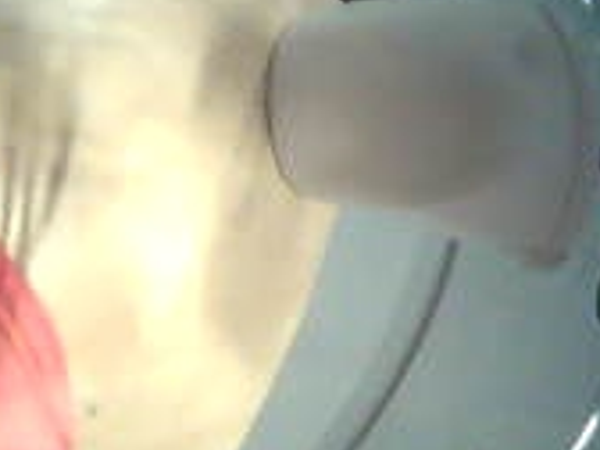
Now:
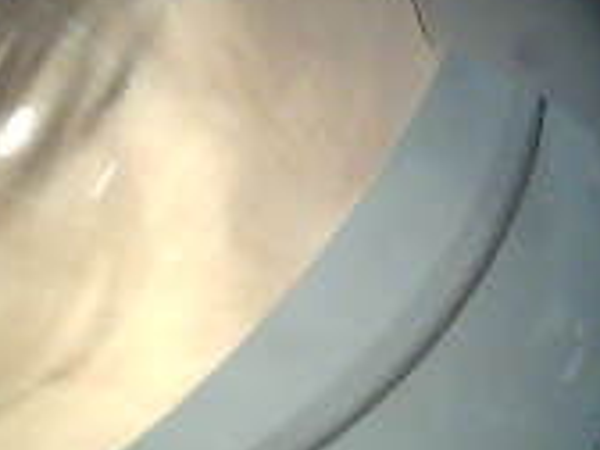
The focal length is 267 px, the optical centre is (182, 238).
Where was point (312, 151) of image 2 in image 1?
[268, 315]
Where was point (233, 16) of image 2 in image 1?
[222, 320]
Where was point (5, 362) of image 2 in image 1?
[176, 439]
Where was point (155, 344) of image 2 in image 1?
[229, 406]
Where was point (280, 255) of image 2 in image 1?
[272, 347]
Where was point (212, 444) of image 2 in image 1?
[294, 445]
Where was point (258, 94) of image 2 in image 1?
[238, 326]
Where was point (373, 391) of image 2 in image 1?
[400, 362]
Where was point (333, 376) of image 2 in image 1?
[366, 362]
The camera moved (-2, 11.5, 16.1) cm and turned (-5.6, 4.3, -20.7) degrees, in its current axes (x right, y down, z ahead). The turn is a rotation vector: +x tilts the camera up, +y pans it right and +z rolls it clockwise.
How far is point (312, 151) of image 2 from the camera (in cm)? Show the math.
Same point in image 1: (268, 315)
Lens distortion: too large to triangulate
Depth ≈ 11.2 cm
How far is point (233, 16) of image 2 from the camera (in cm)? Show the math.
Same point in image 1: (222, 320)
Lens distortion: too large to triangulate
Depth ≈ 6.2 cm
